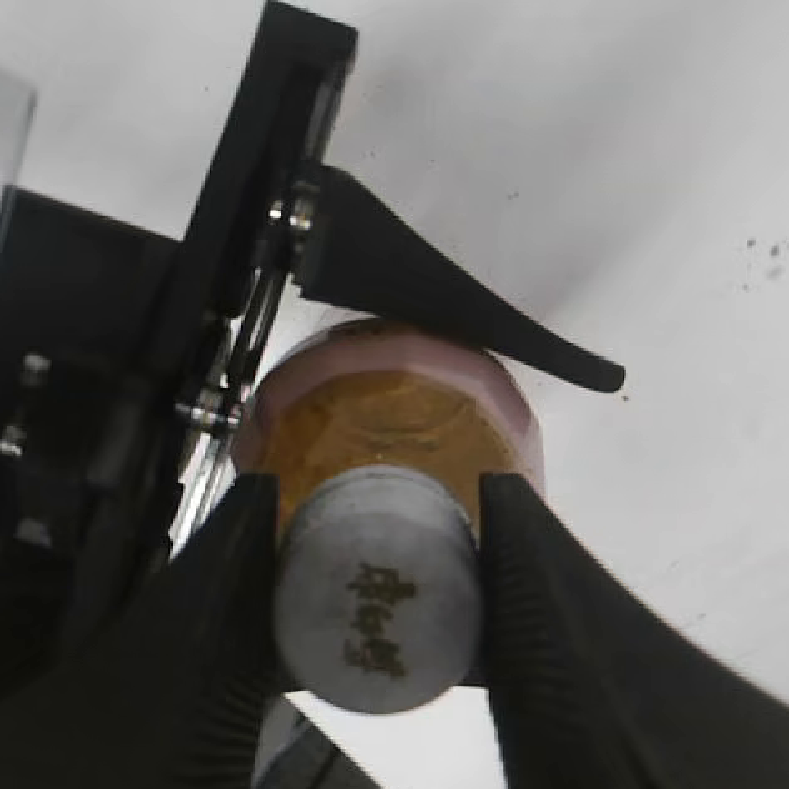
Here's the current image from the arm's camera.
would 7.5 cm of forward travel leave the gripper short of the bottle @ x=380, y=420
no
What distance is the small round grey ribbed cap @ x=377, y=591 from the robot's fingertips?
approx. 14 mm
